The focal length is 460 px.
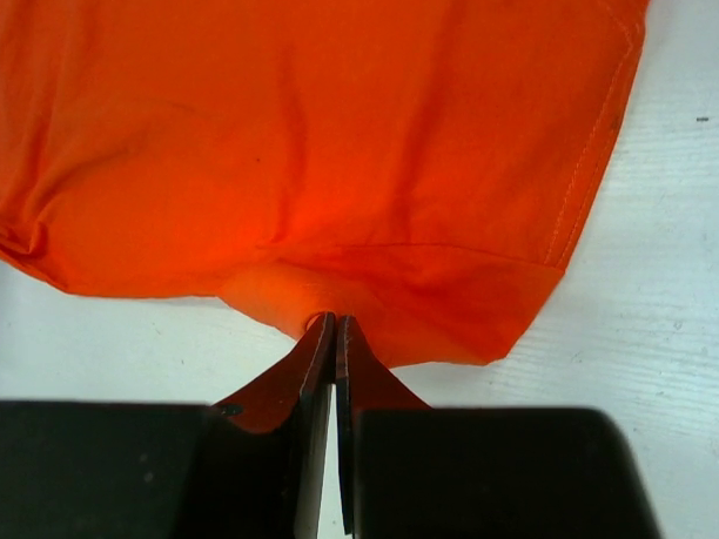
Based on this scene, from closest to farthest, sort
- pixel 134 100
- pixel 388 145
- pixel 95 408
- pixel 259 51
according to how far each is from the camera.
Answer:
pixel 95 408
pixel 388 145
pixel 259 51
pixel 134 100

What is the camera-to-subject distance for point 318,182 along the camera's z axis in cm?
29.0

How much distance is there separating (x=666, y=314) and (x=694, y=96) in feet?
0.32

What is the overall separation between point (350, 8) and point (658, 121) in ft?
0.57

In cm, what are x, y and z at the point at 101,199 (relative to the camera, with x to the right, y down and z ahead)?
(-21.5, -5.9, 38.1)

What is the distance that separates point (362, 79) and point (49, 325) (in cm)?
38.9

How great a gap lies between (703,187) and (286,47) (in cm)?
23.9

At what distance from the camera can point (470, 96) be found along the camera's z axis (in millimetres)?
242

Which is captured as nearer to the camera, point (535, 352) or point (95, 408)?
point (95, 408)

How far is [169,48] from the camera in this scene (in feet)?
1.08

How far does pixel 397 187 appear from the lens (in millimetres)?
267

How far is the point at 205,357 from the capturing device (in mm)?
355

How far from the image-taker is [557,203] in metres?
0.23

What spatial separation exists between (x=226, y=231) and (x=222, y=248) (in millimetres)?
12

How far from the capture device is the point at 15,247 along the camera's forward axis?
437mm

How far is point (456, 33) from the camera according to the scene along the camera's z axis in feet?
0.79

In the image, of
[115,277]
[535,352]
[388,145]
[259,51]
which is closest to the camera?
[535,352]

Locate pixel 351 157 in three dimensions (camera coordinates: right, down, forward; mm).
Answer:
(-5, -67, 278)

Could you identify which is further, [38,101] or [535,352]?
[38,101]

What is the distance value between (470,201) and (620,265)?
0.08 metres

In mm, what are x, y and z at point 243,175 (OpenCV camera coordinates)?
(-79, -64, 314)

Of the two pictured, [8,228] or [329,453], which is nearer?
[329,453]

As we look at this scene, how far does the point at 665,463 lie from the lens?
0.22 metres
